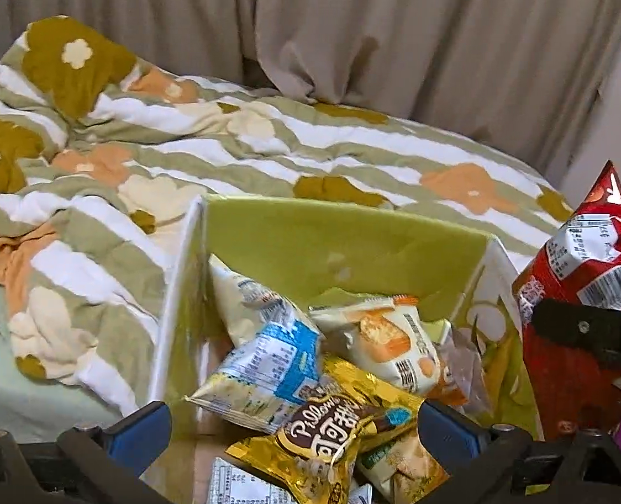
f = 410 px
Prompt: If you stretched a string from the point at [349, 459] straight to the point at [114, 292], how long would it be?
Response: 0.427 m

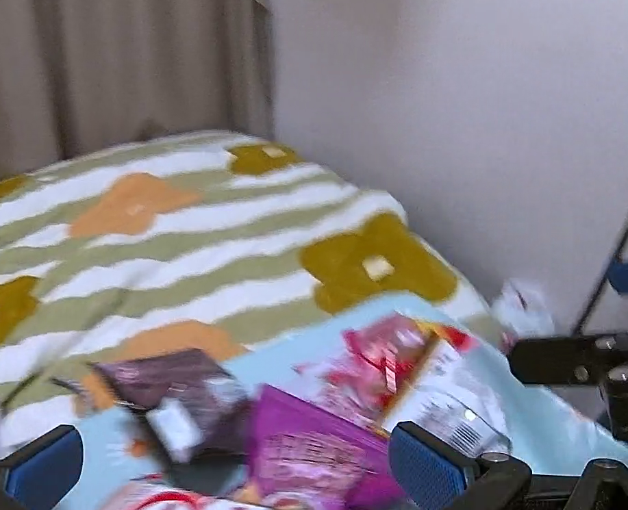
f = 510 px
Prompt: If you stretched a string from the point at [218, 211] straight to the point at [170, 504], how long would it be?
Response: 0.806 m

